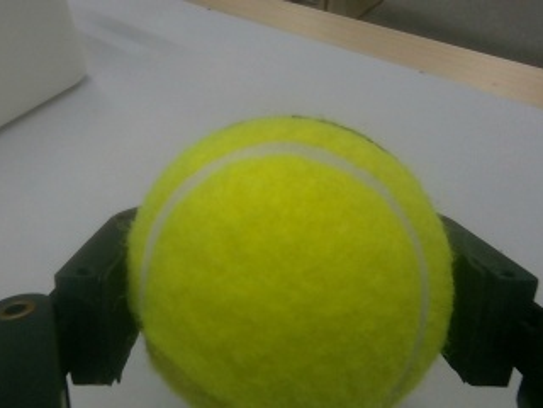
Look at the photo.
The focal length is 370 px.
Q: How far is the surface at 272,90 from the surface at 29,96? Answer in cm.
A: 16 cm
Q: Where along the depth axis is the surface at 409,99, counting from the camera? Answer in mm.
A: 249 mm
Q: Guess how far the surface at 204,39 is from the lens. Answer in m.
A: 0.30 m
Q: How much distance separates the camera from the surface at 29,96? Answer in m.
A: 0.22 m
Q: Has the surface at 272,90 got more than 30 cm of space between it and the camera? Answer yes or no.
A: no
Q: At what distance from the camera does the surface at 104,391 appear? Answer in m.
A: 0.13 m
